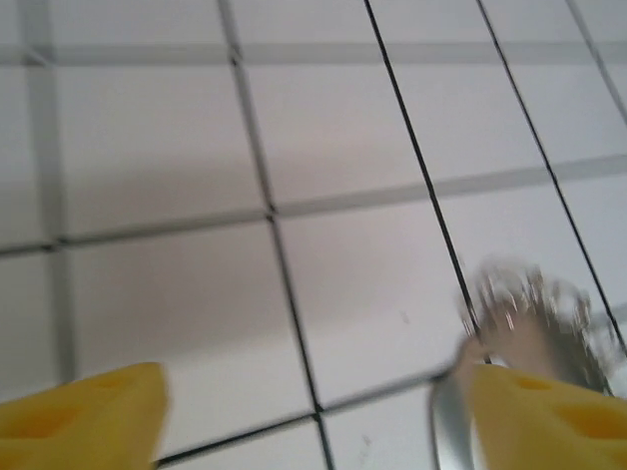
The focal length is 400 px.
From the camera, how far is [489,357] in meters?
0.217

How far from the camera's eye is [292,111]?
0.756 ft

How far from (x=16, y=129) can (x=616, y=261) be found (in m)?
0.361

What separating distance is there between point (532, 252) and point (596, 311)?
55mm

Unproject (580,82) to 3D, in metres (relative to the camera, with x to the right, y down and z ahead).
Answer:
(0.212, -0.121, 0.312)

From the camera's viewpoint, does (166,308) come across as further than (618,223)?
No

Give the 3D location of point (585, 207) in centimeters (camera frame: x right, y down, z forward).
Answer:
(18.9, -1.9, 27.2)

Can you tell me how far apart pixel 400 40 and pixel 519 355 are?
21.6 centimetres

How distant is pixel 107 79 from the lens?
20.6 centimetres

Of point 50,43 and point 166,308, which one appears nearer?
point 166,308

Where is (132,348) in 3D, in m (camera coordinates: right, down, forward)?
(-0.079, 0.050, 0.171)

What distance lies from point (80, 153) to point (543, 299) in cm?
27.0

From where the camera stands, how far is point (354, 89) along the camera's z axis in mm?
248

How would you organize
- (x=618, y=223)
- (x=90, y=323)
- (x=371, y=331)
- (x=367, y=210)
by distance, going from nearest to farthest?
1. (x=90, y=323)
2. (x=371, y=331)
3. (x=367, y=210)
4. (x=618, y=223)

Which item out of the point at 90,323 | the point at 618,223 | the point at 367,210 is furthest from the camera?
the point at 618,223

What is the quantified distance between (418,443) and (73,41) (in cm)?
27.2

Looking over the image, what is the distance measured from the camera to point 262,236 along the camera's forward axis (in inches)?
7.97

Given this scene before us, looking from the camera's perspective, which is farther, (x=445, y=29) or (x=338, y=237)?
(x=445, y=29)

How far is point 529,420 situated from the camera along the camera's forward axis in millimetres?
70

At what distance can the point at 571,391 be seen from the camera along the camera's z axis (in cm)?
7.4

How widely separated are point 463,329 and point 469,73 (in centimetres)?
18.1

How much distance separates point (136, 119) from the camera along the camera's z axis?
20.3cm

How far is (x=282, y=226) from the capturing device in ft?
0.679
